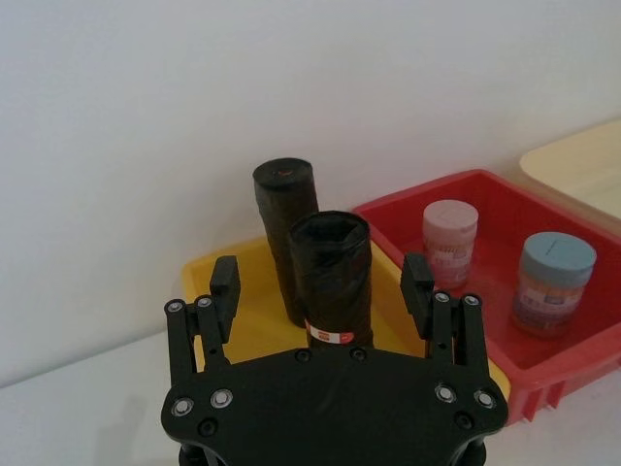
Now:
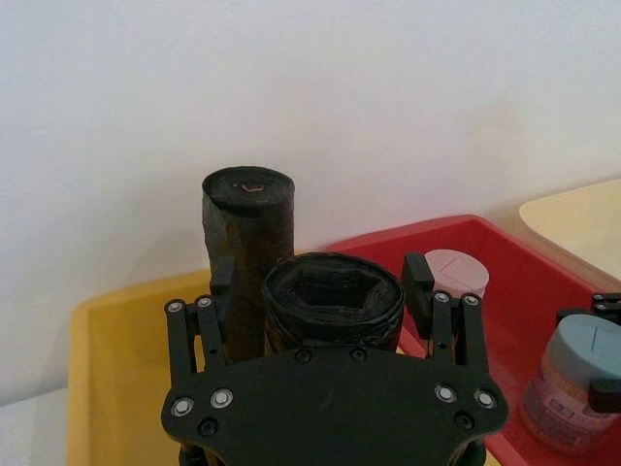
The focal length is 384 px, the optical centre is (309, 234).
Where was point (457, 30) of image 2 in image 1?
[430, 25]
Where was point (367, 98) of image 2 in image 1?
[365, 92]
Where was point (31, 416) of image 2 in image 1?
[167, 340]
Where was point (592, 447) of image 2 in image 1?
[563, 332]
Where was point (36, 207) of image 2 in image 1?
[153, 204]
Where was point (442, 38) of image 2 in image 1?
[419, 34]
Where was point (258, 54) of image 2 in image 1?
[279, 78]
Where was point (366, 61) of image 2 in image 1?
[359, 65]
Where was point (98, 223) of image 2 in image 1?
[191, 210]
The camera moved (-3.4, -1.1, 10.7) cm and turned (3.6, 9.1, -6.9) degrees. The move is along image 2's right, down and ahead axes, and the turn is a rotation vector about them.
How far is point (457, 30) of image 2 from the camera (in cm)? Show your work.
In image 1: (430, 25)
Lens distortion: small
Without the rotation = (430, 25) rotated by (-3.6, -9.1, 6.9) degrees = (384, 74)
Shift in x = 384 - 457 = -73 px
Pixels from centre = 384 - 309 = 75 px
Depth = (focal length * move right - pixels from centre * move ahead) / shift = (384 * (-3.4) - 75 * 10.7) / (-73) = (-1305.6 - 802.5) / (-73) = -2108.1 / (-73) = 28.9 cm
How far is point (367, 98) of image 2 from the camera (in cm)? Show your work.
In image 1: (365, 92)
Lens distortion: small
Without the rotation = (365, 92) rotated by (-3.6, -9.1, 6.9) degrees = (318, 124)
Shift in x = 318 - 367 = -49 px
Pixels from centre = 318 - 309 = 9 px
Depth = (focal length * move right - pixels from centre * move ahead) / shift = (384 * (-3.4) - 9 * 10.7) / (-49) = (-1305.6 - 96.3) / (-49) = -1401.9 / (-49) = 28.6 cm
